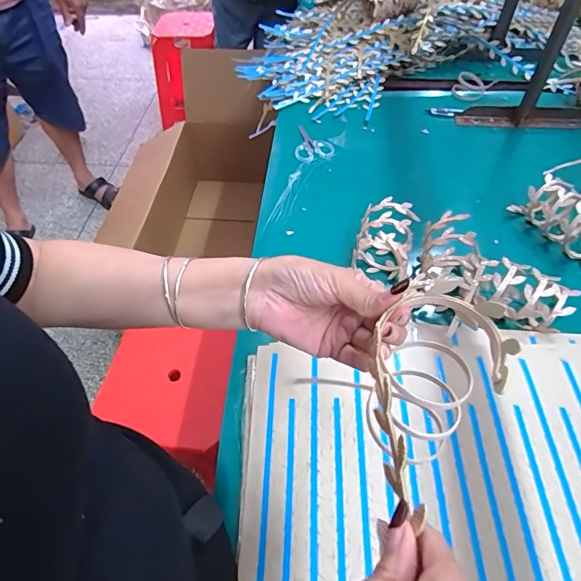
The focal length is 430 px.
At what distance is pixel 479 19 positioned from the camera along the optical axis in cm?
94.2

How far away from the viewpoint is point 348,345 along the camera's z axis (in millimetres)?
317

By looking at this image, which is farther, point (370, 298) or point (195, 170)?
point (195, 170)

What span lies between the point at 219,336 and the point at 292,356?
385mm

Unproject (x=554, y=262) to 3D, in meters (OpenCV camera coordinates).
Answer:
(0.383, -0.042, 0.633)

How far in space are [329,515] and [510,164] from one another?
67.8cm

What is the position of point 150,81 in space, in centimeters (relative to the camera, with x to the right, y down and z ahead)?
(-81.2, -121.4, 242.6)

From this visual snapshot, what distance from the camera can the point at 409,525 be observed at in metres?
0.213

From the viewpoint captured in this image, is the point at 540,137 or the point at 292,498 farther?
the point at 540,137

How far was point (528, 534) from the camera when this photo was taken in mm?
392

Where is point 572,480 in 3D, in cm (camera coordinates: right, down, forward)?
(26.4, 17.8, 41.7)

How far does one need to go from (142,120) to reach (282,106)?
1.631 metres

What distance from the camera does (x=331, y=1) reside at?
1152mm

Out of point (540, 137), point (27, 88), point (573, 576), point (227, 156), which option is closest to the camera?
point (573, 576)

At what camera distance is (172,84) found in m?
1.897

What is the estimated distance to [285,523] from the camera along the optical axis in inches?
15.77

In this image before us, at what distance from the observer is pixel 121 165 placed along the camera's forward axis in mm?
1995

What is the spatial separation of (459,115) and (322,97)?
0.279 meters

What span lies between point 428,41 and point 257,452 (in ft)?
3.023

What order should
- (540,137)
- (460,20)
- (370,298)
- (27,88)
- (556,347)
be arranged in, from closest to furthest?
(370,298), (556,347), (540,137), (460,20), (27,88)

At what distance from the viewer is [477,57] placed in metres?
0.975

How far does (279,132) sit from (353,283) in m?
0.640

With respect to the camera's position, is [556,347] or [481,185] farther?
[481,185]
